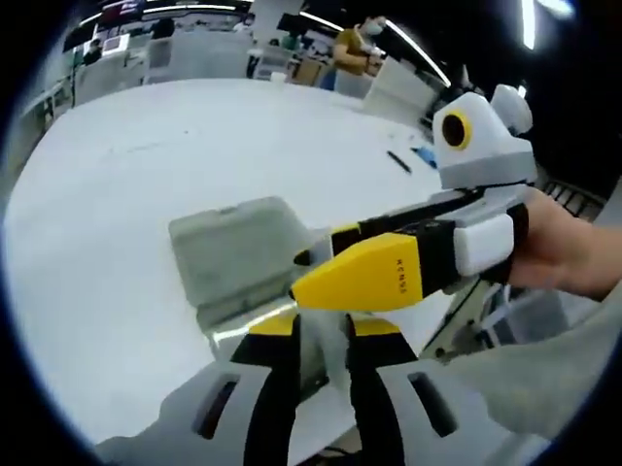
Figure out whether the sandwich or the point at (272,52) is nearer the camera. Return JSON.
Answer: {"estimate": null}
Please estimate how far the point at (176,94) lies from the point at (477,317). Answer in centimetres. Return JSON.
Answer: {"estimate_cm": 251.8}
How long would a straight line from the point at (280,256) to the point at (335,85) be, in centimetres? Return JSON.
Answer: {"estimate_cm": 141.4}
